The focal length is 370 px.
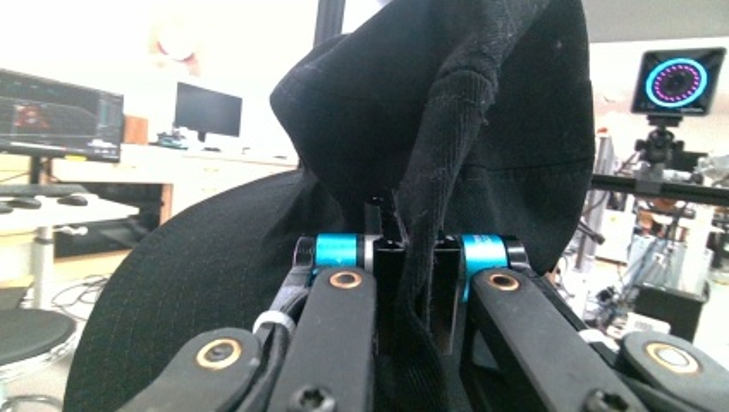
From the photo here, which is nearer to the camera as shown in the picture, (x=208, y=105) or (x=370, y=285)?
(x=370, y=285)

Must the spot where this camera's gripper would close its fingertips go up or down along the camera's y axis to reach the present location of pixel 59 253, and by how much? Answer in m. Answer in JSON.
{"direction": "down", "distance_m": 0.274}

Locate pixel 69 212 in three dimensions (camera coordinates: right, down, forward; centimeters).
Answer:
(-106.2, 2.2, 133.1)

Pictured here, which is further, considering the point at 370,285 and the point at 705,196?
the point at 705,196

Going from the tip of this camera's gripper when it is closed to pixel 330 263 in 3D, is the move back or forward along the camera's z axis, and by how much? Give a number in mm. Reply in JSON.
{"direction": "back", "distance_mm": 26}

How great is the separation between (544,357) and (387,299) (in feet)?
0.129

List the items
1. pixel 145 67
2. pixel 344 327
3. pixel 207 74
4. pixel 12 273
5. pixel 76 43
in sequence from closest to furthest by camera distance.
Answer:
1. pixel 344 327
2. pixel 12 273
3. pixel 76 43
4. pixel 145 67
5. pixel 207 74

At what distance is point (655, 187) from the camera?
0.856 m

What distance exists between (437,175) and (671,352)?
0.051 meters

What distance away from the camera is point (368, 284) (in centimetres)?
7.5

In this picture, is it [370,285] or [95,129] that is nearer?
[370,285]

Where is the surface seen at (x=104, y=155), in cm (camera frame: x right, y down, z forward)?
(-116.5, -22.6, 165.4)

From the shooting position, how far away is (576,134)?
13.3cm

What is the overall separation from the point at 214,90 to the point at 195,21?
1.974 ft

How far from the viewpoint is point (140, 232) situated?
261.4 cm

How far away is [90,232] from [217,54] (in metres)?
1.928

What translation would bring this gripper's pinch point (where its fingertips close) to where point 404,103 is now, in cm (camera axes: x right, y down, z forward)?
(0.4, -4.2, 1.1)

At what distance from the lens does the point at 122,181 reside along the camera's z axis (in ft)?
7.723

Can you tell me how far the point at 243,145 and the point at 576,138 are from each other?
3.738 meters

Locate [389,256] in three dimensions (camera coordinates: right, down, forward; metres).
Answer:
(0.006, 0.012, 0.087)

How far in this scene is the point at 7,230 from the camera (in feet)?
3.586

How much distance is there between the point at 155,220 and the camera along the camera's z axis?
8.787 ft

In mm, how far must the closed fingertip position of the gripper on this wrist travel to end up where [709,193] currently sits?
1030

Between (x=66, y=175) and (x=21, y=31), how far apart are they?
1.055 metres

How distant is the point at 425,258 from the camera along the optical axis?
84 mm

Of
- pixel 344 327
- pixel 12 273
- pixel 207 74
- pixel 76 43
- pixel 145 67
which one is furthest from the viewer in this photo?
pixel 207 74

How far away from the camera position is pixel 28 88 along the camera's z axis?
143.1cm
